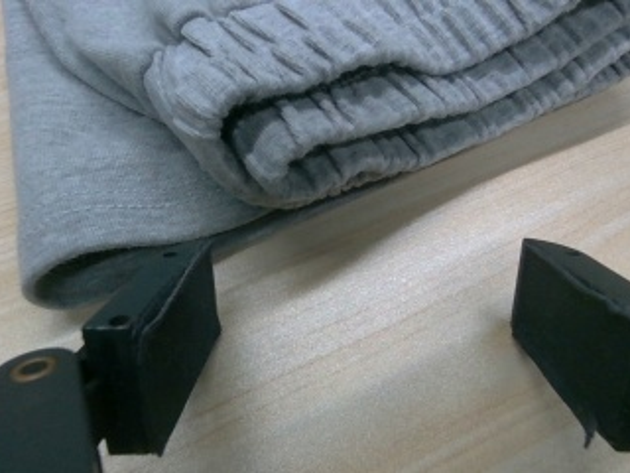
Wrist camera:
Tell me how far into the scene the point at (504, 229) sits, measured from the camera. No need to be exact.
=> 12 cm.
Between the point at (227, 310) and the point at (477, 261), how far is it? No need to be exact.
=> 7 cm.
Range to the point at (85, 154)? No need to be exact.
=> 11 cm.
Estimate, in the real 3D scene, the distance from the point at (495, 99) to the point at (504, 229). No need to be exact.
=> 4 cm.
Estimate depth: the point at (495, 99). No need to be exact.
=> 11 cm.
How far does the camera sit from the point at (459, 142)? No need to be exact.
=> 11 cm.
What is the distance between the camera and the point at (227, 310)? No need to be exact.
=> 11 cm.
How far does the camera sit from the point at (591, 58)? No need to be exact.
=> 12 cm.
